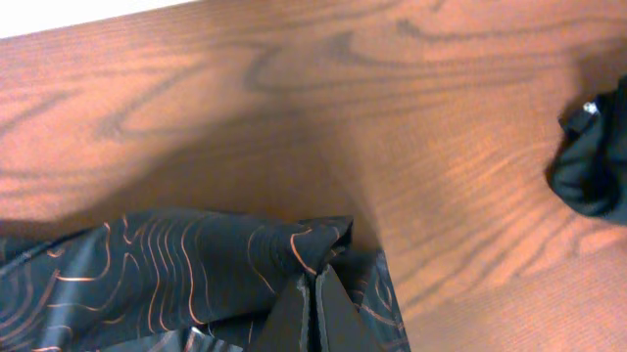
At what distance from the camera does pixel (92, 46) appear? 11.3 inches
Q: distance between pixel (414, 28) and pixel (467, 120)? 4.3 inches
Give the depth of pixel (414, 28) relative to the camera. 12.9 inches
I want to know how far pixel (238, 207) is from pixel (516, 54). 13.1 inches
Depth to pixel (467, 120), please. 12.8 inches
